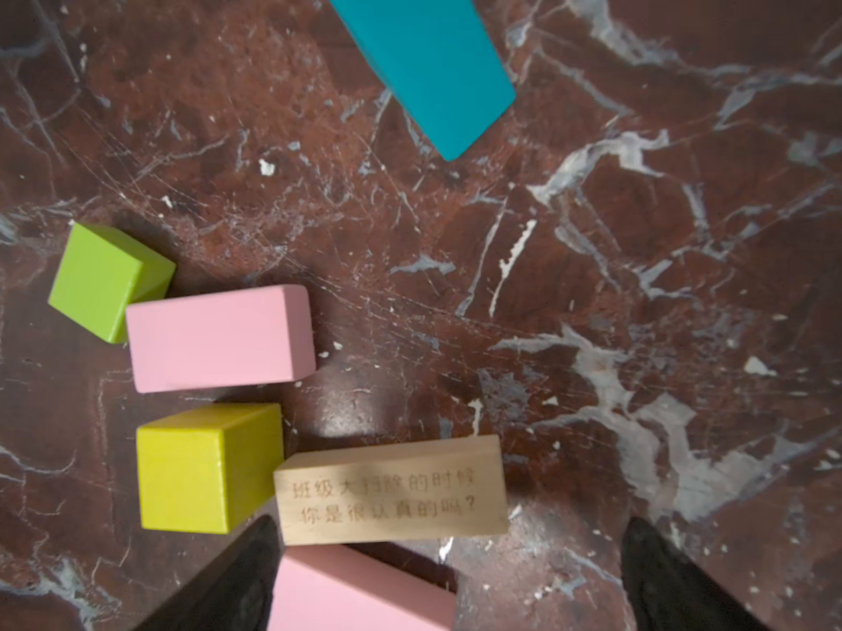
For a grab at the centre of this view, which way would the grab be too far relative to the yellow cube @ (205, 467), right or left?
right
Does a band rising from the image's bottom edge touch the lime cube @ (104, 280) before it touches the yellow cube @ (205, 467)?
no
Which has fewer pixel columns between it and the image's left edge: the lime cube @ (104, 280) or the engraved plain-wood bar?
the lime cube
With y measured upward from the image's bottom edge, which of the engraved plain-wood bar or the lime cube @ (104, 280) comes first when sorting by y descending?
the lime cube
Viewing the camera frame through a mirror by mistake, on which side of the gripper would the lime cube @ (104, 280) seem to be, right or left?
right
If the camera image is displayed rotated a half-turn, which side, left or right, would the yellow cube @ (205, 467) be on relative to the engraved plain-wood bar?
right
